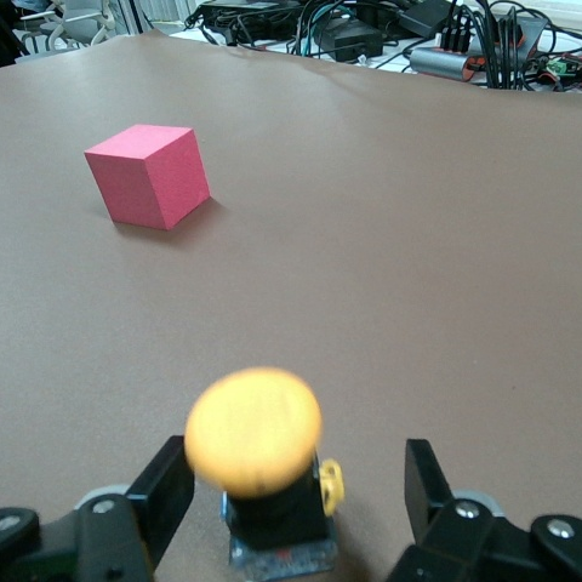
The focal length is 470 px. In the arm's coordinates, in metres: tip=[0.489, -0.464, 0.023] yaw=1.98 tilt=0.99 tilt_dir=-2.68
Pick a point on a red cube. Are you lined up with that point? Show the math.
Red cube: at (148, 166)
Spot straight below the gripper: (299, 473)
Gap right in the image ≈ -0.114 m
Gap up in the image ≈ 0.226 m
Image right, in the arm's axes = (cos(yaw), sin(yaw)) = (cos(1.98), sin(1.98)) = (-0.398, 0.917)
Image up, in the arm's axes = (-sin(yaw), cos(yaw)) = (-0.917, -0.398)
Move = gap right × image right + gap up × image up = -0.114 × (-0.398, 0.917) + 0.226 × (-0.917, -0.398) = (-0.162, -0.194) m
Goal = tip + move = (0.489, -0.464) + (-0.162, -0.194) = (0.327, -0.658) m
Length of the move = √((-0.162)² + (-0.194)²) = 0.253 m
Lined up (within 0.02 m)? 0.253 ≥ 0.02, so no
